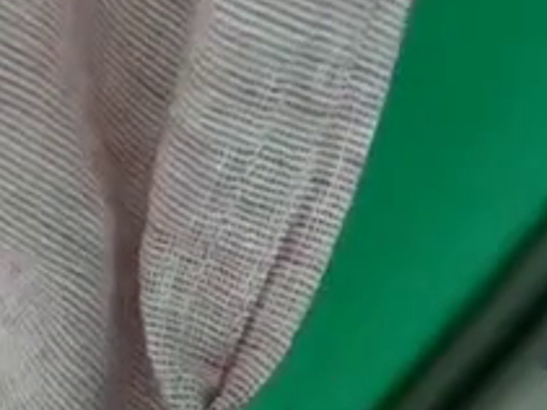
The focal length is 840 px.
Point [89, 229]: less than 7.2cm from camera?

nope

